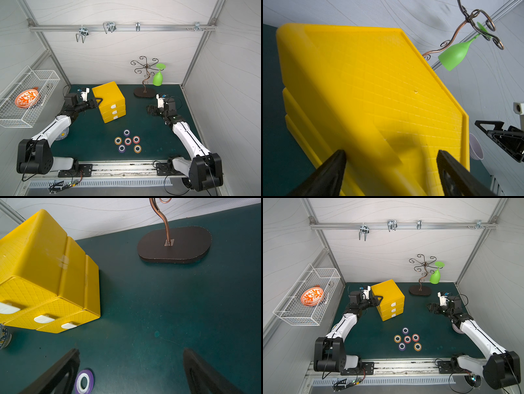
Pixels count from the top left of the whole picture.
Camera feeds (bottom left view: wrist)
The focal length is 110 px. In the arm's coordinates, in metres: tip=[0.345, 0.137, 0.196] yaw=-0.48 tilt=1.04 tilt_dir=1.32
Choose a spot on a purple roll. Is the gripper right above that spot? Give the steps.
Purple roll: pixel (84, 381)
Where the gripper would land: (159, 362)
Gap right in the picture: about -0.195 m
Gap up in the picture: about -0.042 m
Picture right, in the arm's axes = (cos(yaw), sin(yaw)) = (cos(-0.48), sin(-0.48)) = (0.887, -0.462)
Picture up, in the arm's axes = (-sin(yaw), cos(yaw)) = (0.462, 0.887)
Move = gap right * picture right + gap up * picture up = -0.195 * (0.887, -0.462) + (-0.042) * (0.462, 0.887) = (-0.192, 0.053) m
New position = tip + move = (0.345, 0.137) + (-0.192, 0.053) = (0.153, 0.190) m
Length of the move = sqrt((-0.192)^2 + 0.053^2) = 0.199 m
Lined up (within 0.02 m)? 0.199 >= 0.02, so no
